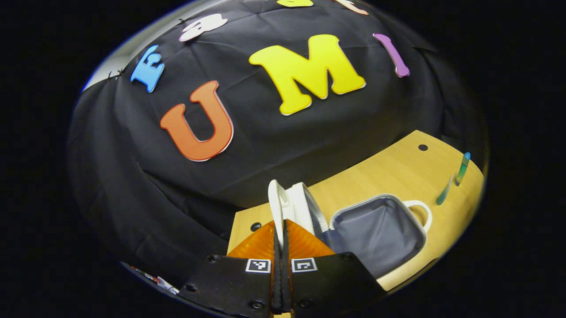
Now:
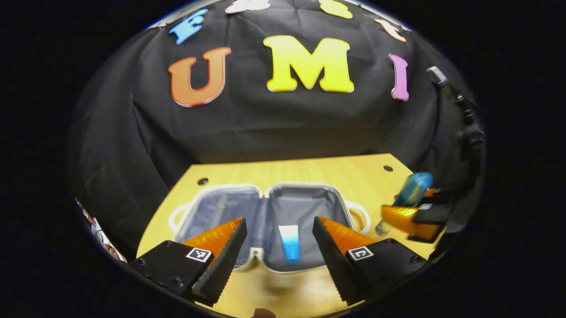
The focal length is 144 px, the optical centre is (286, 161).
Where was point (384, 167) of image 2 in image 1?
[419, 147]
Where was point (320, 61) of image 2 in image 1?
[320, 64]
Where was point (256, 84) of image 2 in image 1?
[268, 113]
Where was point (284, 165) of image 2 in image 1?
[331, 185]
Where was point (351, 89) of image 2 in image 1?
[363, 83]
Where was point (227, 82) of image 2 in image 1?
[234, 121]
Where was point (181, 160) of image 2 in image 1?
[223, 211]
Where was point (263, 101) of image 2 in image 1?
[283, 129]
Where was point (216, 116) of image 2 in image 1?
[240, 159]
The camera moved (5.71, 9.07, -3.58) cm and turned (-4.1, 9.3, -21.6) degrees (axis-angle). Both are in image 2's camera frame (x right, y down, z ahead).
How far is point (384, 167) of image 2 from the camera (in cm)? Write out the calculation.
Same point in image 1: (419, 147)
Lens distortion: too large to triangulate
Depth ≈ 54.9 cm
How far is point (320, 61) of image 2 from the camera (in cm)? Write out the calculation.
Same point in image 1: (320, 64)
Lens distortion: too large to triangulate
Depth ≈ 38.9 cm
